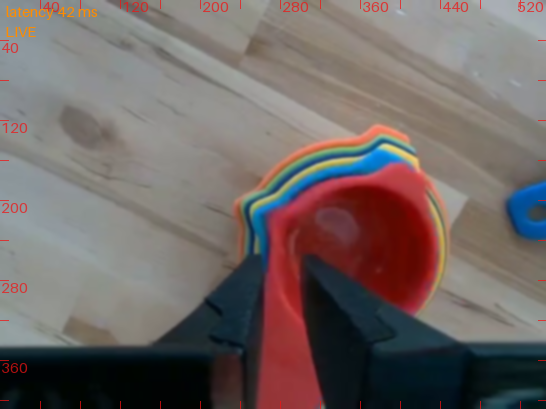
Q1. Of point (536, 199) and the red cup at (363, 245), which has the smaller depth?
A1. the red cup at (363, 245)

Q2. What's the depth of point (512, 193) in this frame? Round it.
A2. 21 cm

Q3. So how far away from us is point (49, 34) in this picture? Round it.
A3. 19 cm

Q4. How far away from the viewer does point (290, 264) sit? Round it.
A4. 14 cm

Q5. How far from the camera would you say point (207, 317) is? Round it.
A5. 7 cm

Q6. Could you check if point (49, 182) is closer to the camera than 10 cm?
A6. no

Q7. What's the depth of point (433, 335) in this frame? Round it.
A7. 6 cm

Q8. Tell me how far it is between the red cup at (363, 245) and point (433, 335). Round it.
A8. 9 cm

